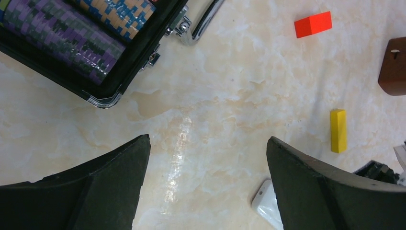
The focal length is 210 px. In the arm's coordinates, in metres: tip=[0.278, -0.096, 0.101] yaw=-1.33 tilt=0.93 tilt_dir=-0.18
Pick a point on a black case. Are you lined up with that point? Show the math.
Black case: pixel (134, 62)
Spot straight below the gripper: (167, 129)
Error right in the picture ≈ -0.041 m
Error up in the picture ≈ 0.061 m
Picture right, in the arm's axes = (cos(yaw), sin(yaw)) = (cos(-1.33), sin(-1.33)) = (0.238, -0.971)
Picture up, in the arm's axes = (-sin(yaw), cos(yaw)) = (0.971, 0.238)
Move = error right * picture right + error up * picture up = -0.041 * (0.238, -0.971) + 0.061 * (0.971, 0.238) = (0.049, 0.054) m
New position = tip + move = (0.278, -0.096) + (0.049, 0.054) = (0.327, -0.042) m
Distance to move = sqrt(0.049^2 + 0.054^2) = 0.073 m
Lined up (within 0.02 m)? 0.073 >= 0.02, so no
